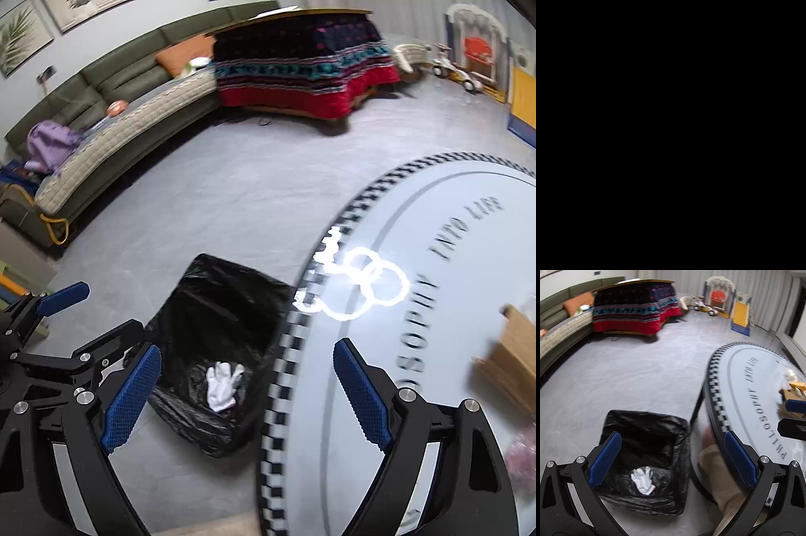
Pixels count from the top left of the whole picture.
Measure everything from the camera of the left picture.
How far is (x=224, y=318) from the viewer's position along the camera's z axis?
0.631 meters

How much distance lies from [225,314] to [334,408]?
1.556ft

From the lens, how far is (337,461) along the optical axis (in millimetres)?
158

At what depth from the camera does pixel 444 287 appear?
0.217 metres

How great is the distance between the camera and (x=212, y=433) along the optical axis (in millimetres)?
410

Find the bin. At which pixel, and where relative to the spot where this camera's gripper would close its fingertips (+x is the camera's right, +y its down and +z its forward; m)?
(218, 329), offset (-0.116, 0.119, 0.506)

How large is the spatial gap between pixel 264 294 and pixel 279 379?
0.325 meters

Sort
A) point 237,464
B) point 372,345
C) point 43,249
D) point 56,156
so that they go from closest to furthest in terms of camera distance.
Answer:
point 372,345 < point 237,464 < point 56,156 < point 43,249

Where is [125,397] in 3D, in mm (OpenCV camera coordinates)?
(-48, 45, 69)

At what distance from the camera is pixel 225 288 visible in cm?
59.6

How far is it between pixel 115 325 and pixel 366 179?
113.3 centimetres

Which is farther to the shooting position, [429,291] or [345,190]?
[345,190]

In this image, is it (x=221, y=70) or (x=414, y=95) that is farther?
(x=414, y=95)

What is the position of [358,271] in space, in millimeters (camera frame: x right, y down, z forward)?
(94, 3, 251)

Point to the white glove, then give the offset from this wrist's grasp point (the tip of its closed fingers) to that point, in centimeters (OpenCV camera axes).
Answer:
(224, 385), offset (-9.7, 25.8, 46.4)

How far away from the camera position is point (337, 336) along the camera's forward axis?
0.722 ft

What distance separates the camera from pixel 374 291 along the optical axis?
235mm

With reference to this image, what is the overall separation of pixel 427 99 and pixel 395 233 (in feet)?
6.339

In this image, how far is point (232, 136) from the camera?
1384 millimetres

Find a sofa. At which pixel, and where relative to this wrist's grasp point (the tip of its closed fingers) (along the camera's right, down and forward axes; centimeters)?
(116, 122), offset (-80.7, -86.5, 92.8)
